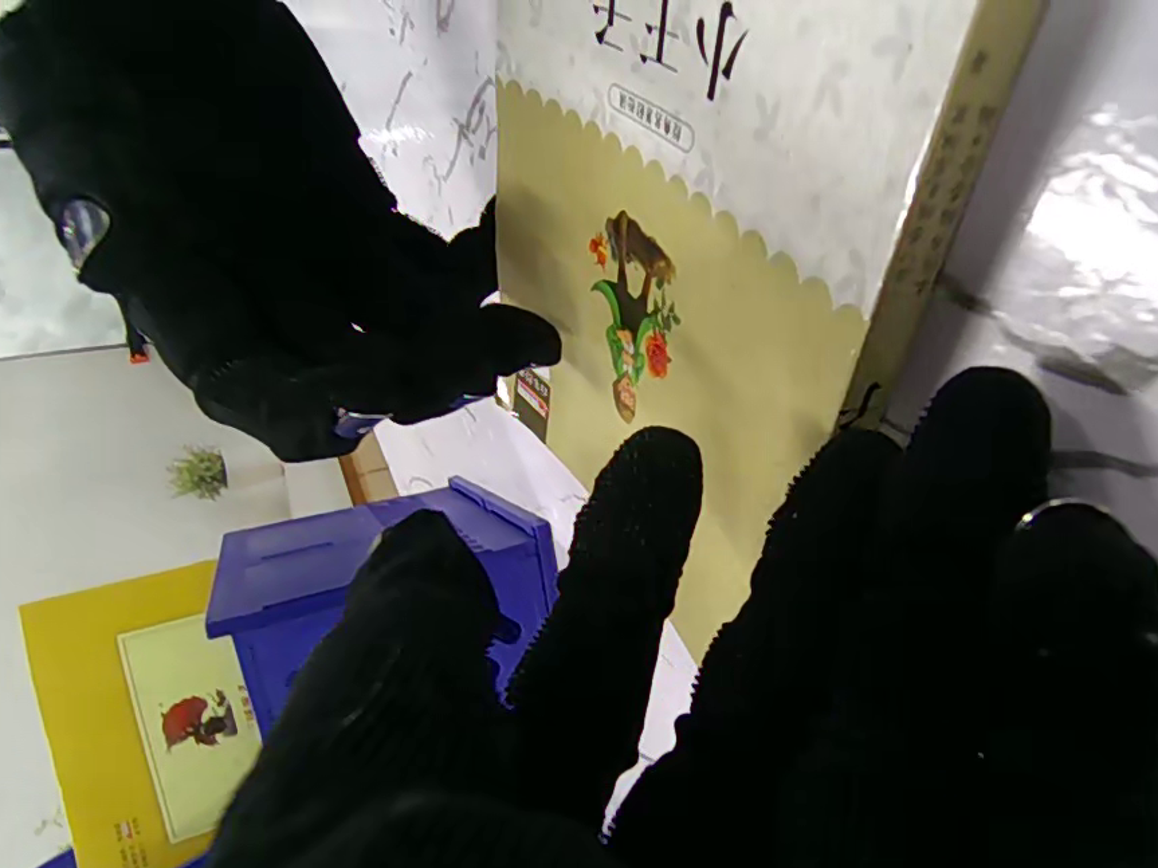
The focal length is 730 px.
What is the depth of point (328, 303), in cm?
20.2
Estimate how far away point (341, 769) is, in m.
0.069
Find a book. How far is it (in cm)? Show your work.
Location: (136, 682)
Endpoints: (117, 584), (183, 864)
Span in the image = √((183 - 117)² + (864 - 584)²) = 288 px
Actual span ≈ 13.4 cm
Distance = focal length × actual span / span in the image = 730 × 13.4 / 288 = 34.0 cm
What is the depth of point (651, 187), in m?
0.148
